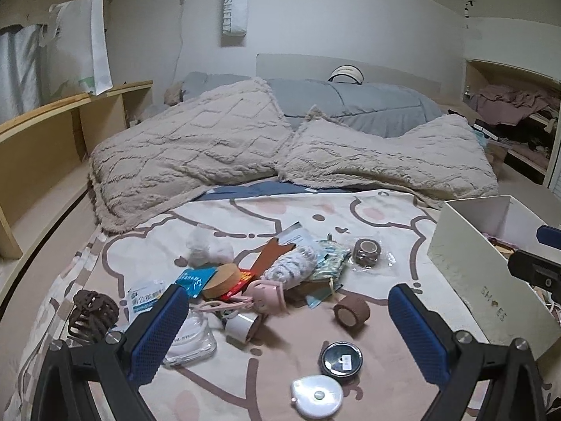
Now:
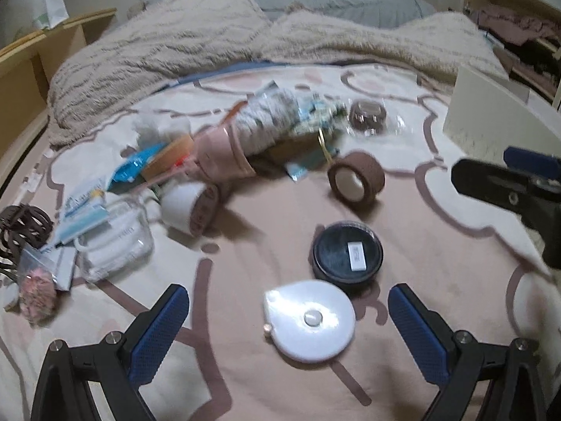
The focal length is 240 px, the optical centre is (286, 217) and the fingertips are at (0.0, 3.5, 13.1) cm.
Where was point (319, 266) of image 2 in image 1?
[324, 366]
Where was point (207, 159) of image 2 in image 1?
[261, 302]
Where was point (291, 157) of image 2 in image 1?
[309, 291]
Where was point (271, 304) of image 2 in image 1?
[296, 387]
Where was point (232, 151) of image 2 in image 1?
[279, 302]
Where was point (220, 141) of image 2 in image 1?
[271, 295]
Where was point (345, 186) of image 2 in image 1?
[344, 317]
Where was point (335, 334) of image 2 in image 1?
[331, 403]
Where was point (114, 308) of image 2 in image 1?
[188, 383]
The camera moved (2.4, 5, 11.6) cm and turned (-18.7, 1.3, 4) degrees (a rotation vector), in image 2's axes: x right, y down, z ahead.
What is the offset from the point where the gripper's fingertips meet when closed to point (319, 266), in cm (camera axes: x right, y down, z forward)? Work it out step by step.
Match in image 1: (324, 366)
Lens distortion: too large to triangulate
Estimated depth: about 14.8 cm
Right of the camera = (x - centre x) * depth / focal length = (319 - 286) * 14.8 / 240 = 2.0 cm
Down from the camera = (y - centre y) * depth / focal length = (266 - 217) * 14.8 / 240 = 3.0 cm
Offset = (right, down, depth) - fingertips = (2.0, 3.0, 14.8) - (0.0, 3.5, 13.1) = (2.0, -0.5, 1.7) cm
Would closing now pinch that exact spot? no
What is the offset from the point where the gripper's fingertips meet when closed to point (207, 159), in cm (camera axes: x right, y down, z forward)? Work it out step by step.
Match in image 1: (261, 302)
Lens distortion: too large to triangulate
Estimated depth: about 15.1 cm
Right of the camera: about -5.3 cm
Down from the camera: about -3.9 cm
Offset = (right, down, depth) - fingertips = (-5.3, -3.9, 15.1) - (0.0, 3.5, 13.1) = (-5.3, -7.4, 2.0) cm
Would closing now pinch that exact spot? no
